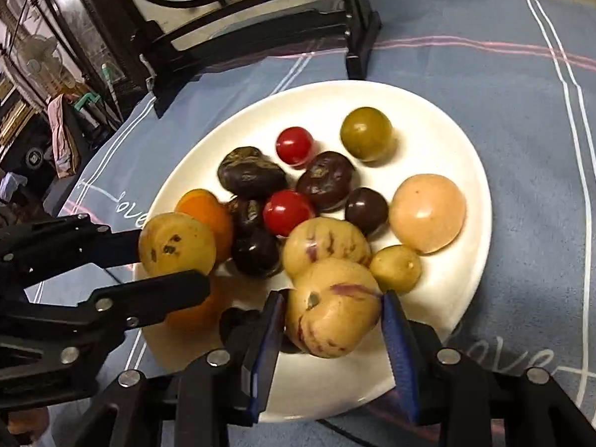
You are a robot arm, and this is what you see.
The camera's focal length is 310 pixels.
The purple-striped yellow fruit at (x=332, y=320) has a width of 3.6 cm.
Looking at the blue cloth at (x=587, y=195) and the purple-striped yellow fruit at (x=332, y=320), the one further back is the blue cloth.
